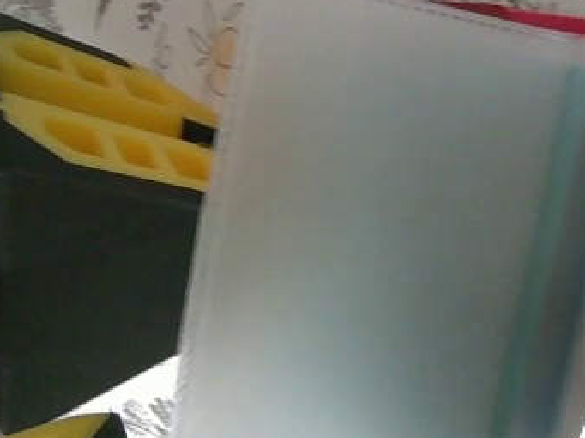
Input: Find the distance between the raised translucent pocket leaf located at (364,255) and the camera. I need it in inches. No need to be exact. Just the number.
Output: 4
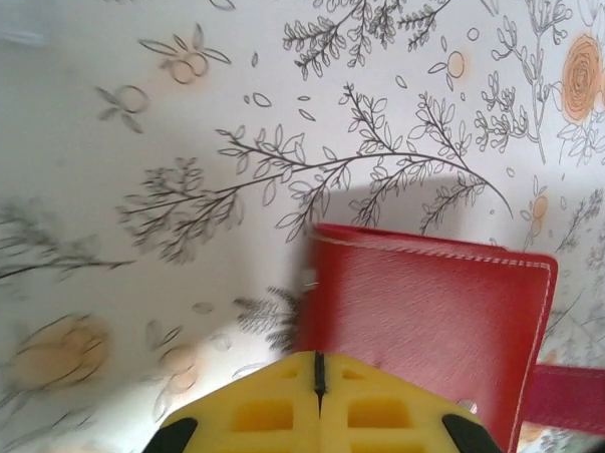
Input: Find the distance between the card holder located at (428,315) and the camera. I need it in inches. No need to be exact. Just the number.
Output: 4
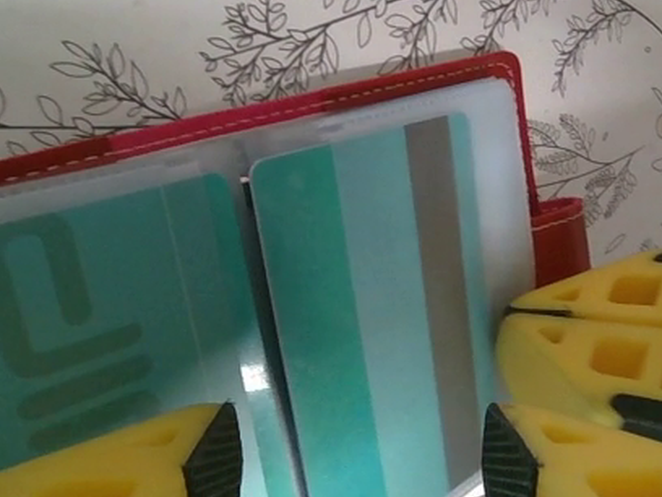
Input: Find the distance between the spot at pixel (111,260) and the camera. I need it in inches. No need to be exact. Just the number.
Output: 4
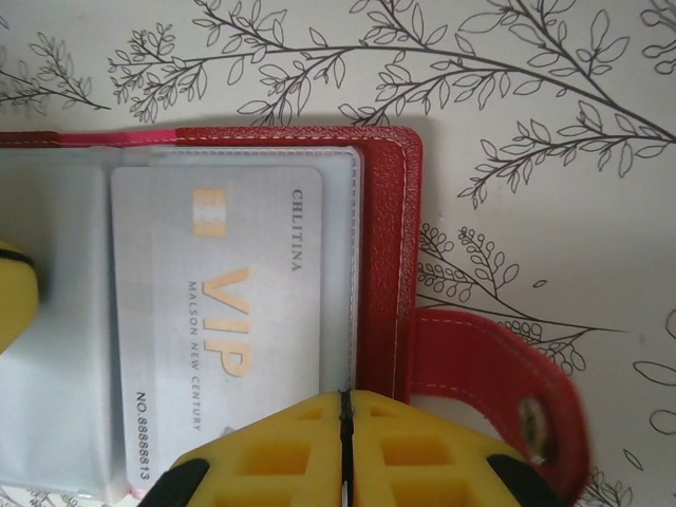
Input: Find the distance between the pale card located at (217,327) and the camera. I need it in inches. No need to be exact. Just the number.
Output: 4
